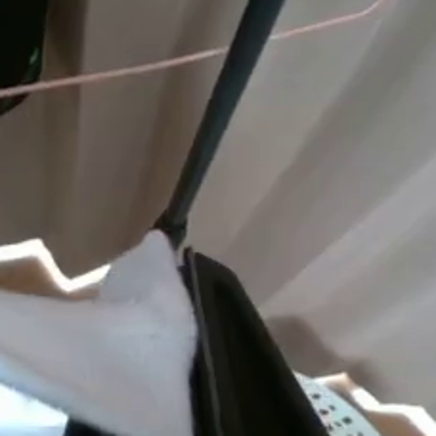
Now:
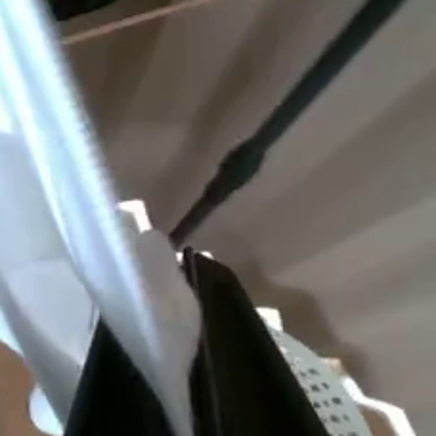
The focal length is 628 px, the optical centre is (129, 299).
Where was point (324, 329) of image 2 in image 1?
[320, 350]
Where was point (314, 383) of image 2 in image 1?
[321, 407]
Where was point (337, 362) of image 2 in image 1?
[343, 376]
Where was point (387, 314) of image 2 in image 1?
[374, 321]
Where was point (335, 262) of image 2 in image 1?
[309, 283]
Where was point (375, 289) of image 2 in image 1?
[355, 300]
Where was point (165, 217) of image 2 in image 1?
hidden
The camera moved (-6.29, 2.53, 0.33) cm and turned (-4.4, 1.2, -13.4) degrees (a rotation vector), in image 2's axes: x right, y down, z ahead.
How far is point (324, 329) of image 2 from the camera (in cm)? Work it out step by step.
In image 1: (320, 350)
Lens distortion: small
Without the rotation = (320, 350) rotated by (4.4, -1.2, 13.4) degrees = (294, 343)
Parallax in x = 294 − 324 = -30 px
Pixels from centre = 294 − 129 = 165 px
Depth = (focal length × move right − pixels from centre × move ahead) ÷ parallax = (628 × (-6.29) − 165 × 0.33) ÷ (-30) = (-3950.12 − 54.45) ÷ (-30) = -4004.57 ÷ (-30) = 133.5 cm
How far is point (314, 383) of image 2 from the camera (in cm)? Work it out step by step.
In image 1: (321, 407)
Lens distortion: small
Without the rotation = (321, 407) rotated by (4.4, -1.2, 13.4) degrees = (280, 397)
Parallax in x = 280 − 314 = -34 px
Pixels from centre = 280 − 129 = 151 px
Depth = (focal length × move right − pixels from centre × move ahead) ÷ parallax = (628 × (-6.29) − 151 × 0.33) ÷ (-34) = (-3950.12 − 49.83) ÷ (-34) = -3999.95 ÷ (-34) = 117.6 cm
